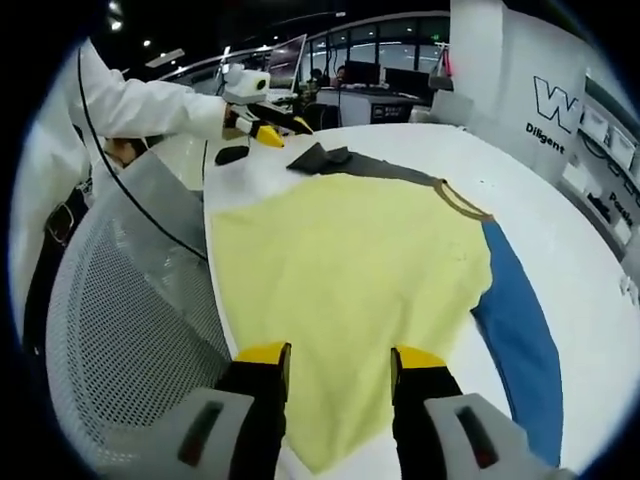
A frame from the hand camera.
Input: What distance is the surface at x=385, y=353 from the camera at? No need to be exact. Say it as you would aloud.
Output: Seventeen centimetres.
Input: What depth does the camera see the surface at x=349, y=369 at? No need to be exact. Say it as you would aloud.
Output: Sixteen centimetres.
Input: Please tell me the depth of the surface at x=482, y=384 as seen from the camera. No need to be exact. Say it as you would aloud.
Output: Fourteen centimetres.
